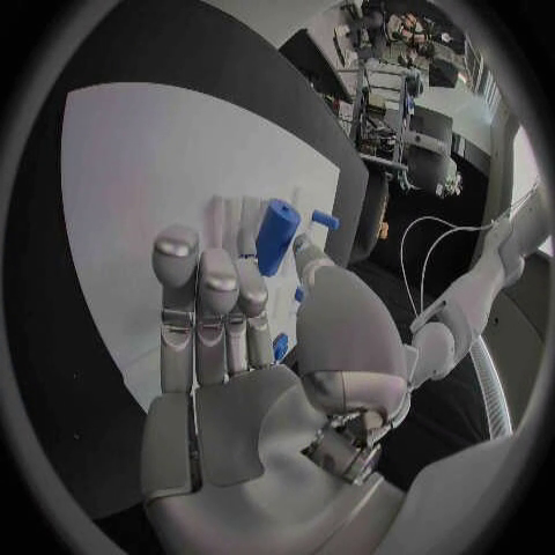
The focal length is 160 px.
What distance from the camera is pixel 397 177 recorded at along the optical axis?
0.993m

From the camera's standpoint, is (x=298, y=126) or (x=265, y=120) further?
(x=298, y=126)

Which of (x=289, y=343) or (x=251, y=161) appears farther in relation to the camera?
(x=289, y=343)

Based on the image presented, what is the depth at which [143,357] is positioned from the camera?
0.107 m

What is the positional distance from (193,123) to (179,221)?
59mm

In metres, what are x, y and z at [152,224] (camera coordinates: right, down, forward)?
(-0.085, -0.029, 0.087)

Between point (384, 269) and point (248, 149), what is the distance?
3224mm

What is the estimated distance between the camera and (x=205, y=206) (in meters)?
0.113

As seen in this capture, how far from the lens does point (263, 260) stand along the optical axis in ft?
0.511

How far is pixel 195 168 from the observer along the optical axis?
0.314ft

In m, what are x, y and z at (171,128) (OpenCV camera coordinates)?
(-0.067, -0.078, 0.071)

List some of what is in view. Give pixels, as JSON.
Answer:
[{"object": "blue cylinder", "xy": [276, 237]}]

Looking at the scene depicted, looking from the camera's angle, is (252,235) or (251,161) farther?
(252,235)

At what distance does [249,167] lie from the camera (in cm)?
12.8

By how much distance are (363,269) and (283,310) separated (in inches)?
97.60

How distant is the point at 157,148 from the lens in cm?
7.1

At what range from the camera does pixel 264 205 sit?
158 millimetres
